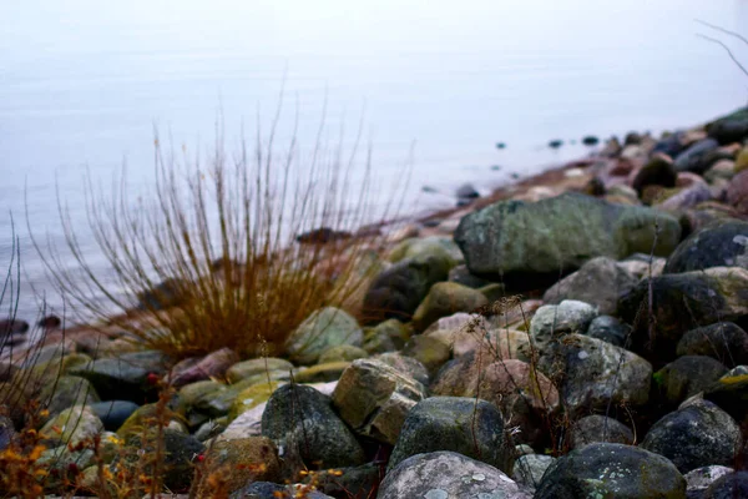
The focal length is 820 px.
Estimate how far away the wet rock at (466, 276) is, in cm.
706.8
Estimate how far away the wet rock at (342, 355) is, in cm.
553.3
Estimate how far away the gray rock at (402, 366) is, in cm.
452.3
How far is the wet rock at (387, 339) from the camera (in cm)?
626.6
